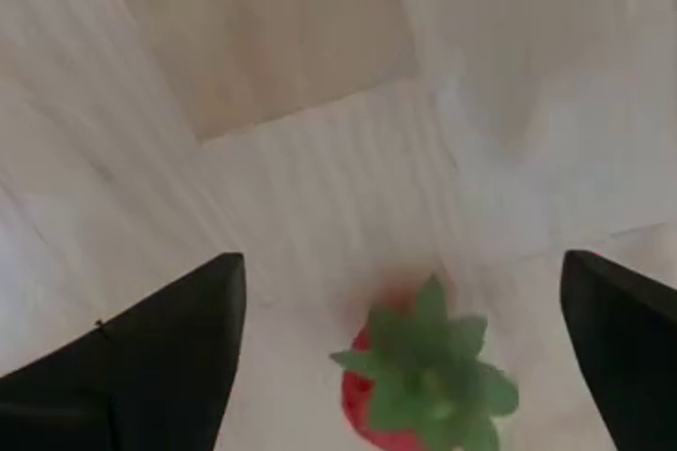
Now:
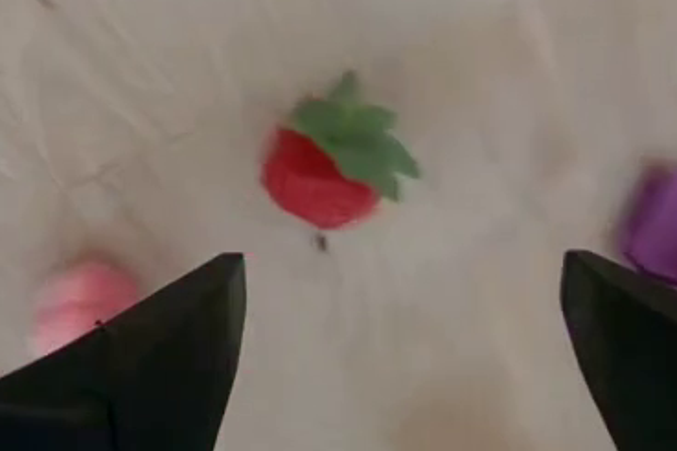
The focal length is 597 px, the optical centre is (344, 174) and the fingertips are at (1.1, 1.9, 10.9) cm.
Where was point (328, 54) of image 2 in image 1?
[424, 254]
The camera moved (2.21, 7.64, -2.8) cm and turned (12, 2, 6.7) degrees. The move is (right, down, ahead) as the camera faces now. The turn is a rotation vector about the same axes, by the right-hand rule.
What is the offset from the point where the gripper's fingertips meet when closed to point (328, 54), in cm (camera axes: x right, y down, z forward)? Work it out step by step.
Match in image 1: (424, 254)
Lens distortion: small
Corrected for the turn = (424, 254) rotated by (-12, -2, -6.7) degrees = (423, 377)
Parallax in y = 377 - 54 = 323 px
Pixels from centre = 377 - 174 = 203 px
Depth = (focal length * move down - pixels from centre * move ahead) / parallax = (597 * 7.64 - 203 * (-2.8)) / 323 = (4561.08 - (-568.4)) / 323 = 5129.48 / 323 = 15.9 cm
Right of the camera = (x - centre x) * depth / focal length = (328 - 344) * 15.9 / 597 = -0.4 cm
Down from the camera = (y - centre y) * depth / focal length = (54 - 174) * 15.9 / 597 = -3.2 cm
From the fingertips = (right, down, depth) - fingertips = (-0.4, -3.2, 15.9) - (1.1, 1.9, 10.9) = (-1.5, -5.1, 5.0) cm
Between the fingers? no
